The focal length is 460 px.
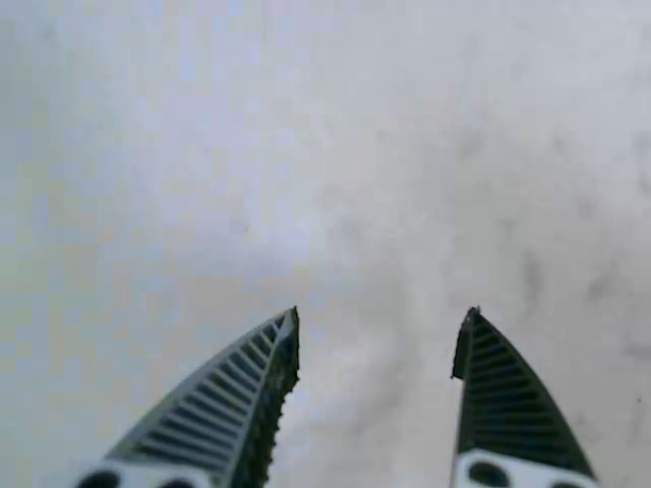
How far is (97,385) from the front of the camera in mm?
156

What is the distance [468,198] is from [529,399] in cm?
6.5

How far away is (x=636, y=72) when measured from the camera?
0.440 feet

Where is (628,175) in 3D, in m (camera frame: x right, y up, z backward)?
(0.090, 0.021, -0.137)

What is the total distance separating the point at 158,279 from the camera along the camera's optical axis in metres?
0.150

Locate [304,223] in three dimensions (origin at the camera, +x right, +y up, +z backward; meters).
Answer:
(-0.007, 0.007, -0.145)

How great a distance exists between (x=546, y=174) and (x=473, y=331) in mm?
56

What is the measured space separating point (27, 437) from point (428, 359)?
0.140 m

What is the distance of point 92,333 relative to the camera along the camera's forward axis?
15.4 cm

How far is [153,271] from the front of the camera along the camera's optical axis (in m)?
0.150

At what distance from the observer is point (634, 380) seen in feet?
0.470

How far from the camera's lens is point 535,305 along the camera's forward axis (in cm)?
14.3

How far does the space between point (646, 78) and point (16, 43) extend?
0.633 feet

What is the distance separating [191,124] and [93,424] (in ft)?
0.349

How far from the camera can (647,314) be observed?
0.463 feet

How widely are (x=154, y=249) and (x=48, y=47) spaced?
0.235 ft

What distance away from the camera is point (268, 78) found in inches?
5.56

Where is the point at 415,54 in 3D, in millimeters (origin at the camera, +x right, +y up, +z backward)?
(27, 57, -138)
